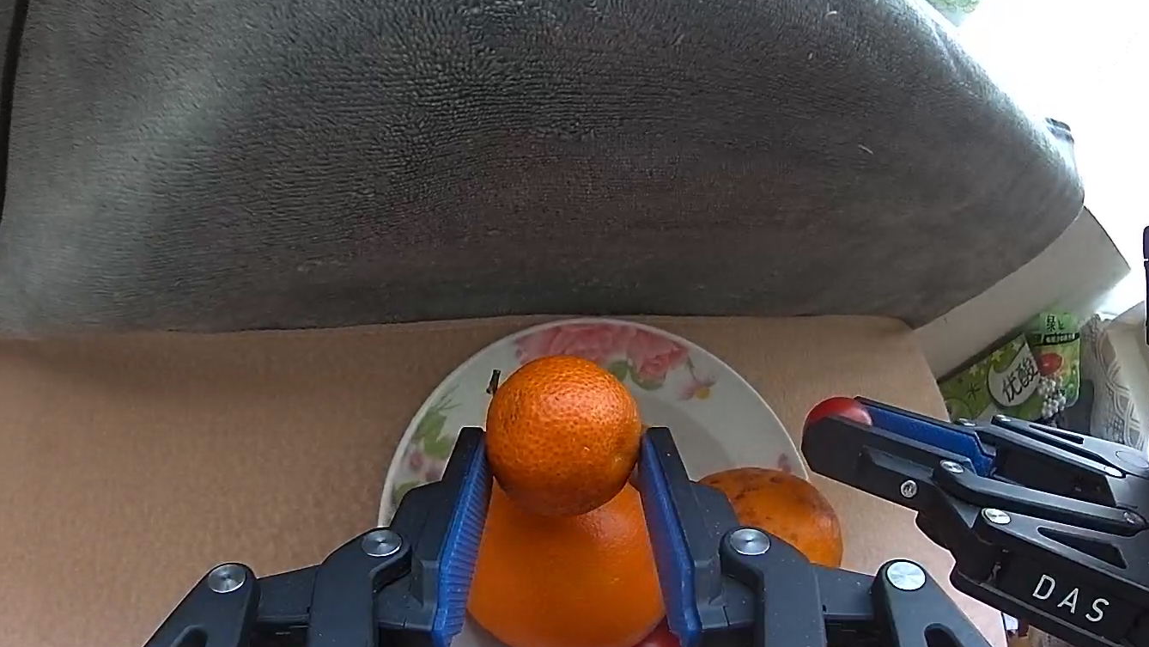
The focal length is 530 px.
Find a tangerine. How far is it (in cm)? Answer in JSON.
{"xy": [564, 427], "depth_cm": 10.4}
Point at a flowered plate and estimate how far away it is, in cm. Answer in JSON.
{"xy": [721, 424], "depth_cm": 22.2}
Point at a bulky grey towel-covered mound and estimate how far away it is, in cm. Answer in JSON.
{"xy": [378, 35], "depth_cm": 8.4}
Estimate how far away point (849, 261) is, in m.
0.233
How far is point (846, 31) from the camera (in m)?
0.112
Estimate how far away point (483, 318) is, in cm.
21.3
